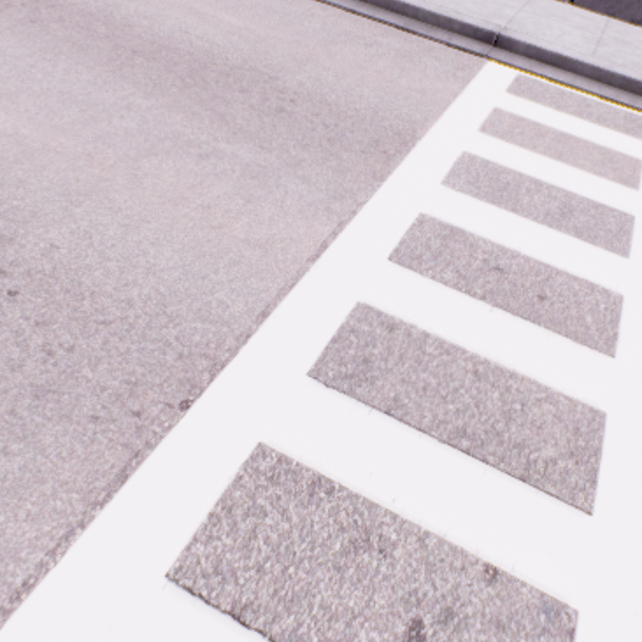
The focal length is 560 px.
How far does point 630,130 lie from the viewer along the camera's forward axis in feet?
23.1

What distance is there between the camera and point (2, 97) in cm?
539

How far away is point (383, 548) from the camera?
2.91 meters

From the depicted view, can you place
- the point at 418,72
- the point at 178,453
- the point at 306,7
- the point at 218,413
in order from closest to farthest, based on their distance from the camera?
1. the point at 178,453
2. the point at 218,413
3. the point at 418,72
4. the point at 306,7

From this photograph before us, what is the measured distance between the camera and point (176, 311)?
12.6 feet

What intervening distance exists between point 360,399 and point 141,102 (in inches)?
158

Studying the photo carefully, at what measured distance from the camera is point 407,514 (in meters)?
3.05

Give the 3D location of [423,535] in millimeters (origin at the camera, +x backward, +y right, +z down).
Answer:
(-2983, 550, 1141)

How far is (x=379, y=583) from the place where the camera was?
2787 millimetres

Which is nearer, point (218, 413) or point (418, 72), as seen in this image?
point (218, 413)

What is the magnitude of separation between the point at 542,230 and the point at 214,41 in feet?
15.4

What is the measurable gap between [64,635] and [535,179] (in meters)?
5.52

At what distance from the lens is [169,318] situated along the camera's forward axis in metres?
3.79

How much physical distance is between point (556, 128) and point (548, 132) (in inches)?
8.0

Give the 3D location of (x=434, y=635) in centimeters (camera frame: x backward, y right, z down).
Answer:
(-265, 54, 149)

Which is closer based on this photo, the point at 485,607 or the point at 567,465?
the point at 485,607

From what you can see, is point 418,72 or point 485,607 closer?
point 485,607

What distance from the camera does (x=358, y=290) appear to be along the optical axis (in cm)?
423

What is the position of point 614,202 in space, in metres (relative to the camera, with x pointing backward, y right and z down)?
(-5.71, 3.07, -1.24)

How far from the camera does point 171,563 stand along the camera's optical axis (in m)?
2.73

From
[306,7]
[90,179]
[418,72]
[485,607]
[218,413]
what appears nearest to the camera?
[485,607]

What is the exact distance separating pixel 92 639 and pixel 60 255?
8.41 ft

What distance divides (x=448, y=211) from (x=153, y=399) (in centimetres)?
318
